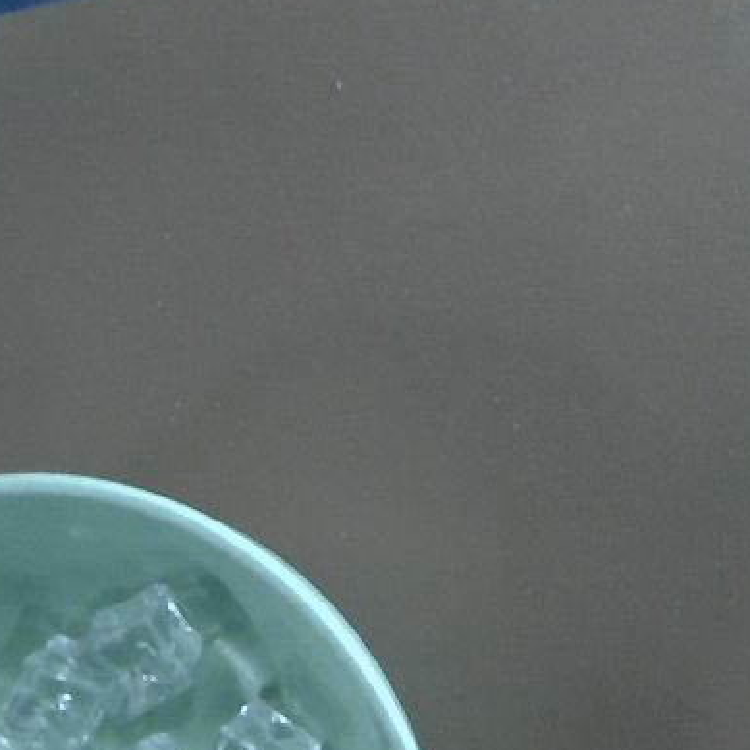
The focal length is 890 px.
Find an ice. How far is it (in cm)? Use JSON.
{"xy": [139, 641], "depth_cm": 19.0}
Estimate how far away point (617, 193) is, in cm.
18.6
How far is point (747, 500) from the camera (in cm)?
17.8
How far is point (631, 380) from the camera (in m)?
0.183
